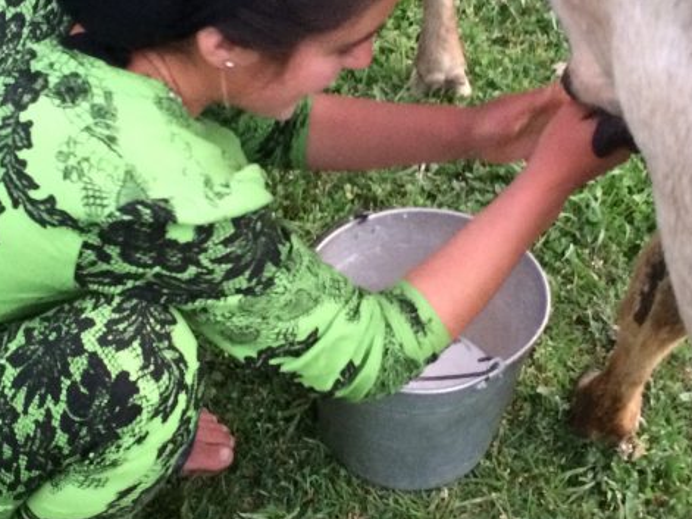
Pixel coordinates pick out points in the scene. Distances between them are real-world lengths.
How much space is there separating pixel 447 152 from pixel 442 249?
47cm

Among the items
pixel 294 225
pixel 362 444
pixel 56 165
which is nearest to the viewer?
pixel 56 165

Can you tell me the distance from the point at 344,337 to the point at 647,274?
800 millimetres

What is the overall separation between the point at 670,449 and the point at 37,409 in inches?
57.3

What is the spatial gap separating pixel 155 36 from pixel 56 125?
186 millimetres

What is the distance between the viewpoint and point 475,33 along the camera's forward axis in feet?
11.9

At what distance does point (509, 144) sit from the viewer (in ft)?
7.89

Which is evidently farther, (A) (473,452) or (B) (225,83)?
(A) (473,452)

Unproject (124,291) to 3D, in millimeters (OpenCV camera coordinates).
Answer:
(-335, 49, 1792)

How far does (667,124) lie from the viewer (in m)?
1.72

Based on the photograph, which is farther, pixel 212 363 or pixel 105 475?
pixel 212 363

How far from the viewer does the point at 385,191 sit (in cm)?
317

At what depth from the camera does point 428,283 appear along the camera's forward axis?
199 cm

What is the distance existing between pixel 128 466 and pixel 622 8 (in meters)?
1.04

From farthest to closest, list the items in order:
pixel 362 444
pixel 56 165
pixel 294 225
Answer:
pixel 294 225 → pixel 362 444 → pixel 56 165

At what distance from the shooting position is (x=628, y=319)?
2.48 metres

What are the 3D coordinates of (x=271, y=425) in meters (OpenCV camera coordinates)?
(-0.17, 0.37, 2.69)

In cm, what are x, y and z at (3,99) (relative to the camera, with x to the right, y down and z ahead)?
(-49, -23, 169)

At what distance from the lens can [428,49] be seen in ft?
11.1

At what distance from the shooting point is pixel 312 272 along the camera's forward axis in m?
1.85

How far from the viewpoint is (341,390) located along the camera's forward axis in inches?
76.6

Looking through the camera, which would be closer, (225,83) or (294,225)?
(225,83)

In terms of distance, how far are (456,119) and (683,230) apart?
27.8 inches
